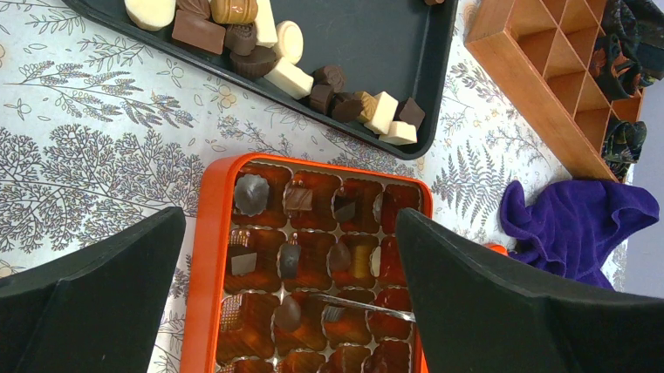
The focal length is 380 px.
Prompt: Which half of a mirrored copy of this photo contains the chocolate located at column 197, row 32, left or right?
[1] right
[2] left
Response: [1] right

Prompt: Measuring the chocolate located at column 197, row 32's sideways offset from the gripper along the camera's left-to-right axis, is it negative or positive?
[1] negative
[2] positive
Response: [1] negative

